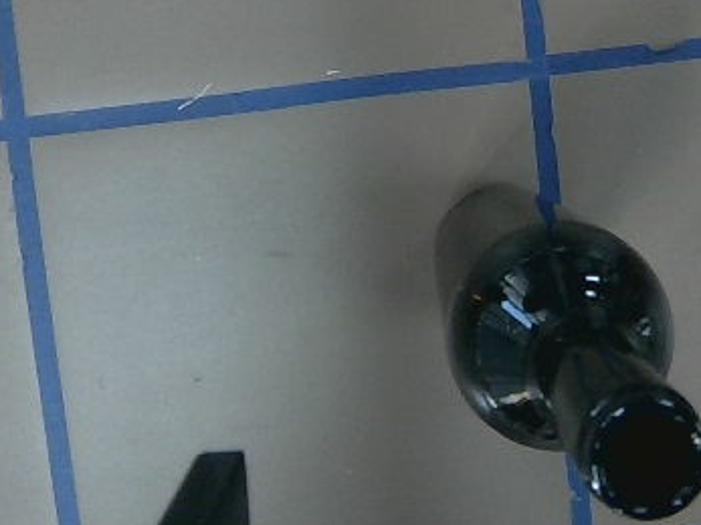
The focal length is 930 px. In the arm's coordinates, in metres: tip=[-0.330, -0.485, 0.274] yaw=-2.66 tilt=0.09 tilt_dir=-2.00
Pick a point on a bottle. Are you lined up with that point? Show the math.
Bottle: pixel (558, 322)
Where the gripper would land: (465, 296)
Error right in the picture ≈ 0.026 m
Error up in the picture ≈ -0.002 m
Picture right, in the arm's axes = (cos(yaw), sin(yaw)) = (cos(-2.66), sin(-2.66)) = (-0.886, -0.463)
Picture up, in the arm's axes = (-sin(yaw), cos(yaw)) = (0.463, -0.886)
Move = error right · picture right + error up · picture up = 0.026 · (-0.886, -0.463) + (-0.002) · (0.463, -0.886) = (-0.024, -0.010) m
New position = tip + move = (-0.330, -0.485) + (-0.024, -0.010) = (-0.354, -0.495) m
Distance to move = √((-0.024)² + (-0.010)²) = 0.026 m
Lined up (within 0.02 m)? 0.026 ≥ 0.02, so no
